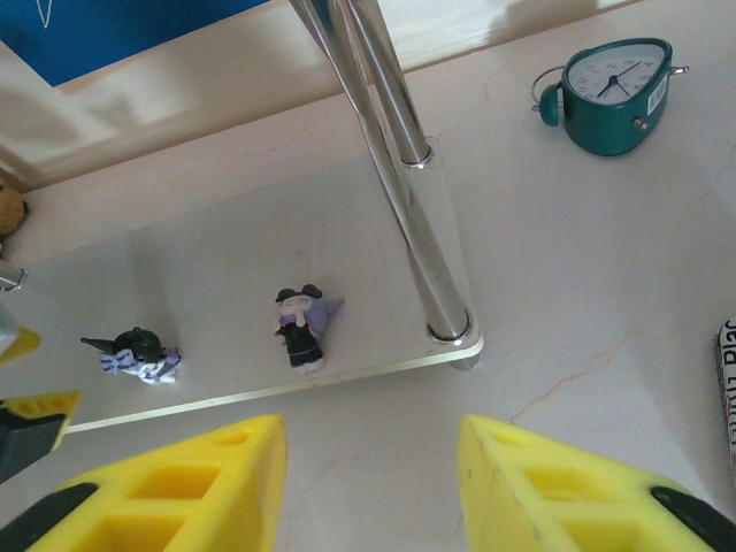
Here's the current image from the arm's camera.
If a conveyor moved the teal alarm clock sideways until it reached the gripper, would it carry the teal alarm clock left or right in the camera image? -> left
Turn the image upside down: which of the teal alarm clock or the dark figurine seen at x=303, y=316 would now appear lower? -> the teal alarm clock
Suppose the dark figurine and the teal alarm clock trade spots. Would the dark figurine then be the one farther left in the image? -> no
If rows were numbered upward starting from the bottom edge, which of the dark figurine or the teal alarm clock would be in a lower-numbered row? -> the dark figurine
